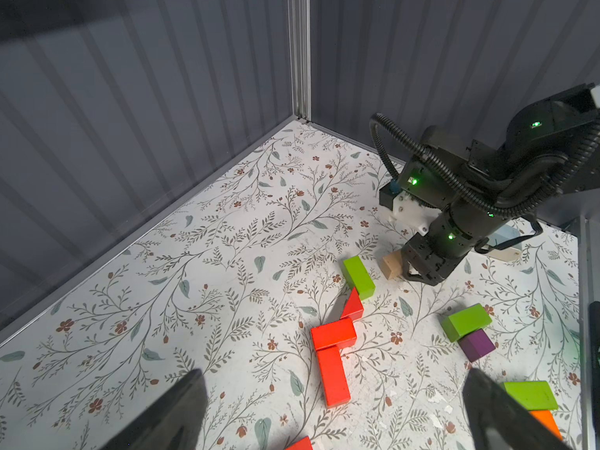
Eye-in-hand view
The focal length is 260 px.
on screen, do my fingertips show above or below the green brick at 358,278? In the shot, the fingertips are below the green brick at 358,278.
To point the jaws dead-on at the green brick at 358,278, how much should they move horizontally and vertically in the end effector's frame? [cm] To line the gripper up with the green brick at 358,278 in its own frame, it should move 3.9 cm right and 15.9 cm down.
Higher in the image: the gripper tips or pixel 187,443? In the image, the gripper tips appear higher than pixel 187,443.
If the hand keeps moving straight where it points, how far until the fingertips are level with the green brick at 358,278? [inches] 10.8 in or so.
